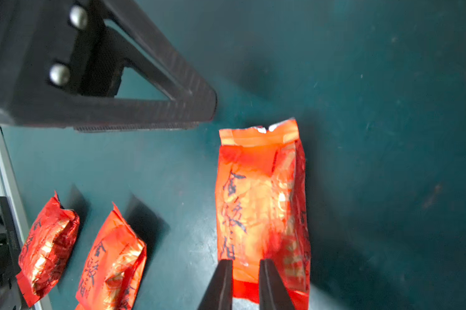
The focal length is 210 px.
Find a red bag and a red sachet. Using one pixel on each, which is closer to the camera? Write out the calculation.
Red bag: at (260, 186), depth: about 10.2 cm
Red sachet: at (47, 247), depth: about 21.4 cm
Comparison: 10.2 < 21.4
Closer: red bag
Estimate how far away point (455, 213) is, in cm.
10.2
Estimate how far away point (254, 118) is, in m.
0.162
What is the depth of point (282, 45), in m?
0.164
